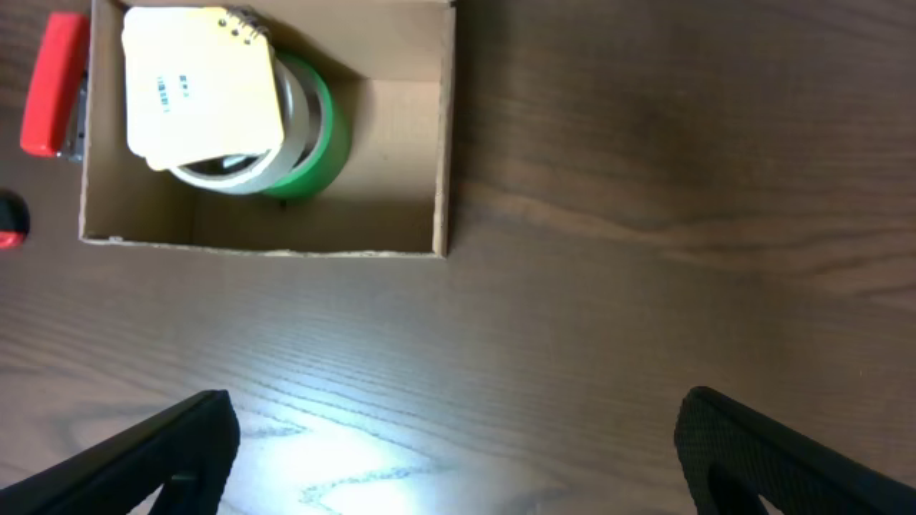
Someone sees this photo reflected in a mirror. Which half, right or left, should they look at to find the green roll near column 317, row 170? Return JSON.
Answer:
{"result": "right"}
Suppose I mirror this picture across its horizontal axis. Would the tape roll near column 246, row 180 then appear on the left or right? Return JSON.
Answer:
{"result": "left"}
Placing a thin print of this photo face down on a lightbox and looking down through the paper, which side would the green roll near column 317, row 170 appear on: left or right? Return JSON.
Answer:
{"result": "right"}
